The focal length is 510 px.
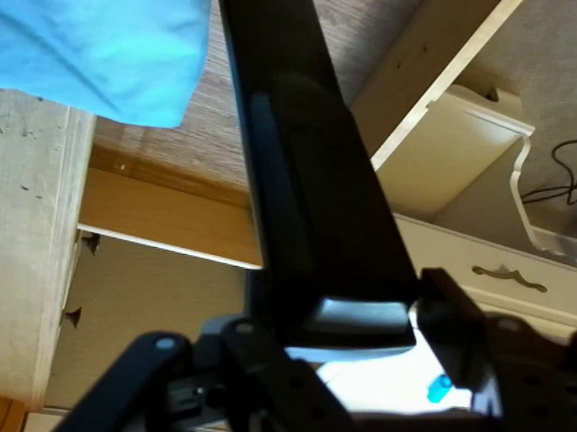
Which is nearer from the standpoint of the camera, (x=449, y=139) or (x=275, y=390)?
(x=275, y=390)

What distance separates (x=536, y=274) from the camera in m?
0.814

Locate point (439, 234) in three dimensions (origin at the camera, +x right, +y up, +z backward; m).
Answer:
(0.221, -0.027, -0.771)

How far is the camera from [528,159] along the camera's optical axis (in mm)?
1321

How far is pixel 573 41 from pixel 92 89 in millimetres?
1098

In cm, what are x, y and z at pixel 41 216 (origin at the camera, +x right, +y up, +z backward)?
(-18.8, -0.1, -38.0)

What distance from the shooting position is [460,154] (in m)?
1.141

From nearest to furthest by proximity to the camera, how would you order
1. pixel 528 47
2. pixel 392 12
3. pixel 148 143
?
pixel 392 12, pixel 148 143, pixel 528 47

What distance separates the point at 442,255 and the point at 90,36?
2.035 ft

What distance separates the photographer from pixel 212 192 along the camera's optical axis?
0.523m

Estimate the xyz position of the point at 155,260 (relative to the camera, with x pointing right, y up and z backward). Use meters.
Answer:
(-0.237, -0.079, -0.897)

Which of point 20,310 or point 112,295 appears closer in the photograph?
point 20,310

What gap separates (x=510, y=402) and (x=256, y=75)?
0.148 meters

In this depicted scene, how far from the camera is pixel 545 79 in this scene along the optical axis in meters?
1.145

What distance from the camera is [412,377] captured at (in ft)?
2.454

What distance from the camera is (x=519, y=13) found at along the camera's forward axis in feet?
3.360

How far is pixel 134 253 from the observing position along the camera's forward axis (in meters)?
0.885

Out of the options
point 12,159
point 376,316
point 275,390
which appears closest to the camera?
point 275,390

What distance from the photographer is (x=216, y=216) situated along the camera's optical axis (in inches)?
20.54

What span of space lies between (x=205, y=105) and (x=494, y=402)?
0.390 meters

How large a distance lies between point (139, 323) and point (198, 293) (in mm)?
121

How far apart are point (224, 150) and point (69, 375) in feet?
1.511

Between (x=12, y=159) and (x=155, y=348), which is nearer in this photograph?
(x=155, y=348)
